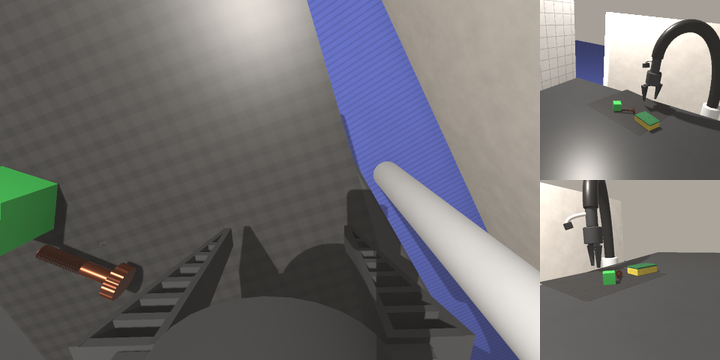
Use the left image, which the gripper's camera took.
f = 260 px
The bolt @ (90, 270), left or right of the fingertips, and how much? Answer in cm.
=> 13.5 cm left
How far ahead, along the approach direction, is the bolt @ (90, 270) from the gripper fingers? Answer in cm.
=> 1.3 cm
